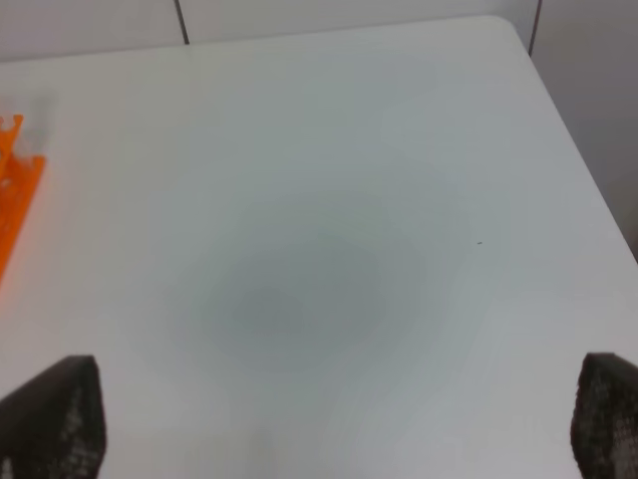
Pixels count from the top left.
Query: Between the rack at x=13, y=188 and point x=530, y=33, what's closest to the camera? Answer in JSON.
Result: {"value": "rack at x=13, y=188"}
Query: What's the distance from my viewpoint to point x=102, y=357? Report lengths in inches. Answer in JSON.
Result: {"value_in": 16.1}
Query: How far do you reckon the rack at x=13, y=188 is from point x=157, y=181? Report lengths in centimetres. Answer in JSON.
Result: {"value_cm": 11.4}
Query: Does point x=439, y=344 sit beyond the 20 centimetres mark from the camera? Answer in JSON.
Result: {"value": true}
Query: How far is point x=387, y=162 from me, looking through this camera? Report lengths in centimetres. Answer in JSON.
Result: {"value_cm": 52.0}
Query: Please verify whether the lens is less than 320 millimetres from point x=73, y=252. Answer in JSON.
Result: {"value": false}
